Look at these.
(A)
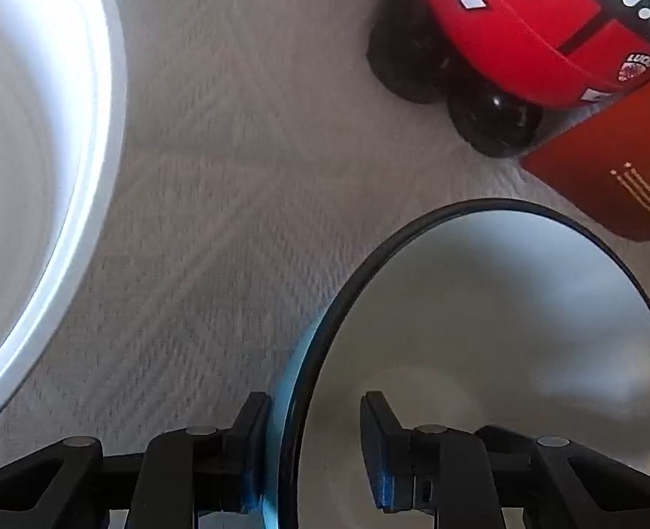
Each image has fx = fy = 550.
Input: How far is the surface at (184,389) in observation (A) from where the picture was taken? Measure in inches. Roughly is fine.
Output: 6
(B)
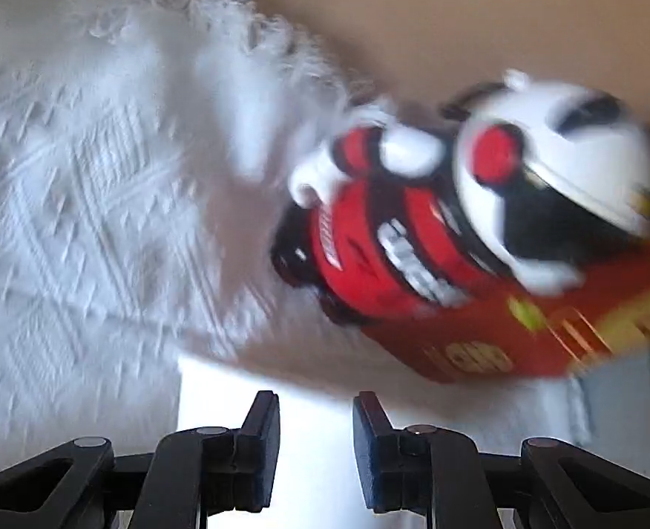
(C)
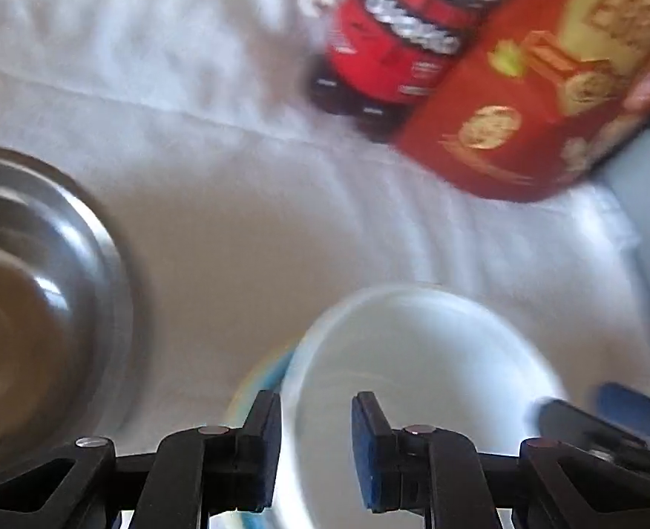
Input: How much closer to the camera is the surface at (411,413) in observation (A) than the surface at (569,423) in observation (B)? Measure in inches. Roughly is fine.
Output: 12
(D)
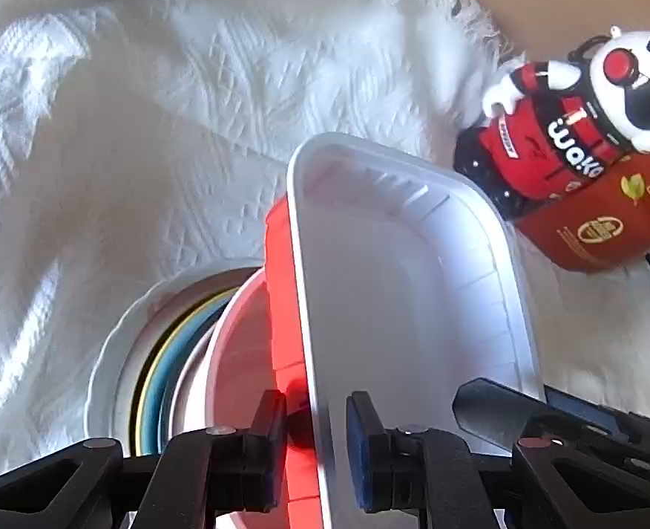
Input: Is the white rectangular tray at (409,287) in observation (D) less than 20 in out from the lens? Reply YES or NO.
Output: YES
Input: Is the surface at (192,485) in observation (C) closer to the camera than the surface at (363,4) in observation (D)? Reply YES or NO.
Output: YES
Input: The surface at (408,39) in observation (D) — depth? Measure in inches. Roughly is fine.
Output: 16
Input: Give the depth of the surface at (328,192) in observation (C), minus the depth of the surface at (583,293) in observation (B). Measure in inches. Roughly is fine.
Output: 6
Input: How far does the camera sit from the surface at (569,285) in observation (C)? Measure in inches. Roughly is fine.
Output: 19
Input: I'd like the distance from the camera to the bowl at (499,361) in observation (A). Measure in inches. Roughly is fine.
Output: 7
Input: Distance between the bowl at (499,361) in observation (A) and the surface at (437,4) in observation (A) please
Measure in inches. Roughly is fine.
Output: 5
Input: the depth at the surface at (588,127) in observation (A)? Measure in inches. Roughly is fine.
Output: 8
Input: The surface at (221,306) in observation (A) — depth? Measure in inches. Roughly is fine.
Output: 7
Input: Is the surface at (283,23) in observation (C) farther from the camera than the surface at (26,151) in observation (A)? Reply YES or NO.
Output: YES
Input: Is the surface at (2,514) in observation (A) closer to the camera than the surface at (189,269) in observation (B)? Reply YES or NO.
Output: YES
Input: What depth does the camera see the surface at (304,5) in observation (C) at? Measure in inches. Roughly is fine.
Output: 15
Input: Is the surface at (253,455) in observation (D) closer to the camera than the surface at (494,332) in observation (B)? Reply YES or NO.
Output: YES
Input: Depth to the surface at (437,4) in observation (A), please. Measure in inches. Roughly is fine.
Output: 7
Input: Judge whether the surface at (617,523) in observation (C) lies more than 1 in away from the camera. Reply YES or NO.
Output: YES
